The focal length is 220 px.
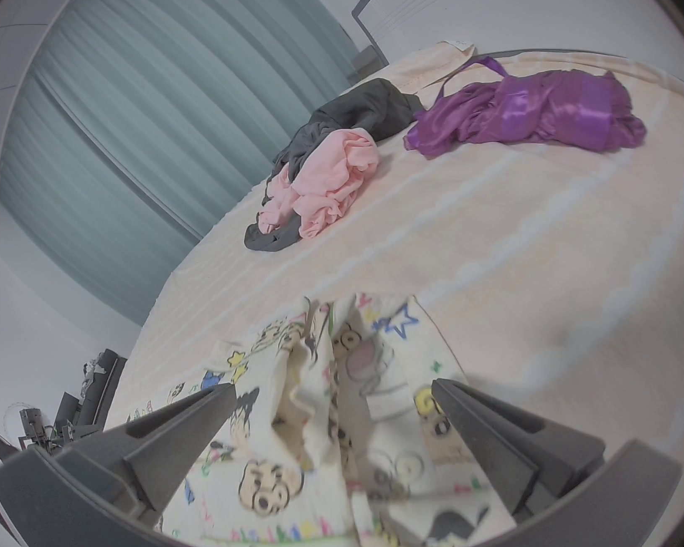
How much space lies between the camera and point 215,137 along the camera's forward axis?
1.133m

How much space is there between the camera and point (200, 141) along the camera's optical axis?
111.8 centimetres

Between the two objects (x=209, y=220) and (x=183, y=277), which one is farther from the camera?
(x=209, y=220)

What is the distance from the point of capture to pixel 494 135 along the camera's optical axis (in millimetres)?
191

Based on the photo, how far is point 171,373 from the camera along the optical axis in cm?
31.3

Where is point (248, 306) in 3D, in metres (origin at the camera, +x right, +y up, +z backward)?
(-0.130, -0.046, -0.284)

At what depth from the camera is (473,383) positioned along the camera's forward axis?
0.097 meters

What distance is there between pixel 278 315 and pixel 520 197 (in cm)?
25.7

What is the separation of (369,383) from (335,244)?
16.5 centimetres

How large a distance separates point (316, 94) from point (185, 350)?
157.3cm

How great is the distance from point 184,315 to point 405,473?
1.878ft

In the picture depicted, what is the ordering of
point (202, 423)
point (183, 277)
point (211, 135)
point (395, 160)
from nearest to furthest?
point (202, 423) < point (395, 160) < point (183, 277) < point (211, 135)

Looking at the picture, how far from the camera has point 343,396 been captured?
0.440 feet

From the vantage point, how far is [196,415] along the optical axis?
0.186ft

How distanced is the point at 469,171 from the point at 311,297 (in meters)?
0.210

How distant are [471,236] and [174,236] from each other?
6.371 ft

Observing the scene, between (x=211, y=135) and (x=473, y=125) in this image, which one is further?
(x=211, y=135)

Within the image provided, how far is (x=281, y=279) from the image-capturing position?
27.4cm

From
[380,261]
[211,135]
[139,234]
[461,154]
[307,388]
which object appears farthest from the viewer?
[139,234]

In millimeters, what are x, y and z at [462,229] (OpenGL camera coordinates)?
(98, 36, -162)

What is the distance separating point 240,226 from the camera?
2.166 ft

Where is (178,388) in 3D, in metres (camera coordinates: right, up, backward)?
(-0.259, -0.184, -0.262)

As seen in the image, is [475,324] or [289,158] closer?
[475,324]
